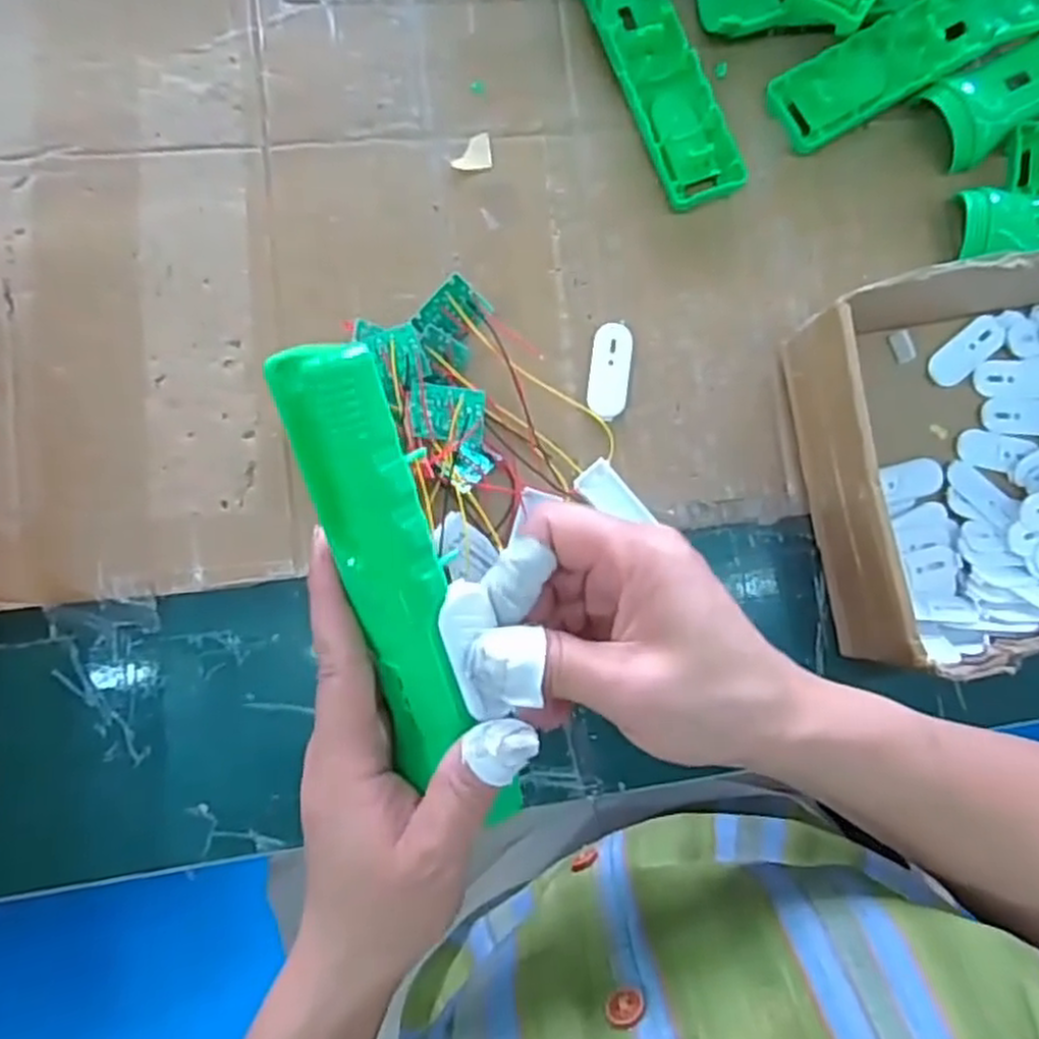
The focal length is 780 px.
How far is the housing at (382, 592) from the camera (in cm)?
23.9
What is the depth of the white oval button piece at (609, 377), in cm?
39.9
